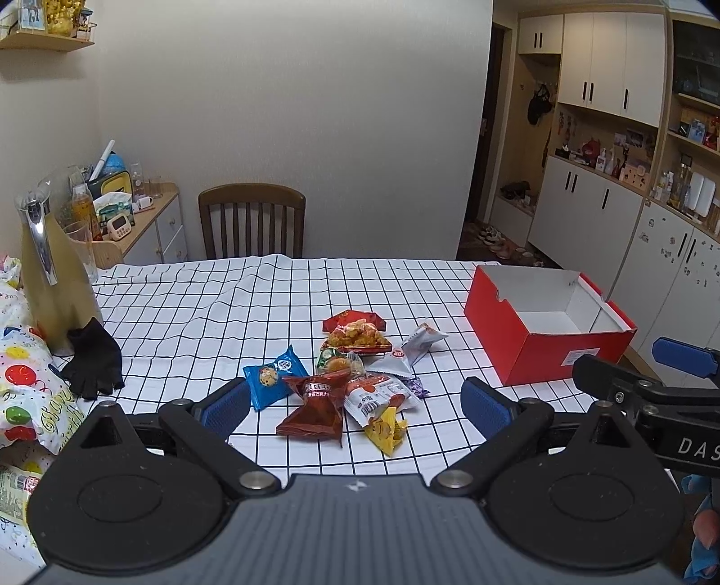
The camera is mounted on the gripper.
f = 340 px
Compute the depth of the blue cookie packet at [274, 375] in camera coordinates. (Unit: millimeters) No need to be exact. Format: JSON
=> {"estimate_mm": 430}
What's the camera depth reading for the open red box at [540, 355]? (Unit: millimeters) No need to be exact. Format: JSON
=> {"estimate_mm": 451}
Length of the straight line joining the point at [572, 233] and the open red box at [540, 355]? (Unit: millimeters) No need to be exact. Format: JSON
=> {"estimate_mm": 2205}
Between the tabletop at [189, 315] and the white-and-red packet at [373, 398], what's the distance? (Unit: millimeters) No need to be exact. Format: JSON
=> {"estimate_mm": 383}
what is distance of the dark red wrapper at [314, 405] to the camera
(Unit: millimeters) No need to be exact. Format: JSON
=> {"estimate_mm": 377}
